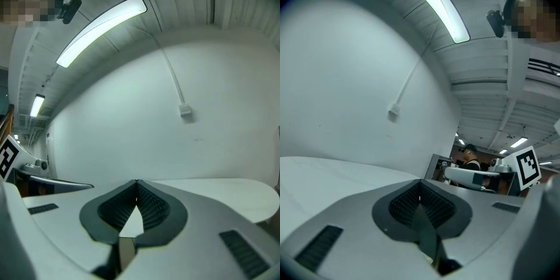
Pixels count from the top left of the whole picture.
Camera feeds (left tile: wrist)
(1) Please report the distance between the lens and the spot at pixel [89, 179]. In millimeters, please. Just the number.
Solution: 1198
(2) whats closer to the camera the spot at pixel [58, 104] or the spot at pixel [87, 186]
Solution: spot at pixel [87, 186]
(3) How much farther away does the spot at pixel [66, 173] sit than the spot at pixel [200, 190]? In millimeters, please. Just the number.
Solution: 1056
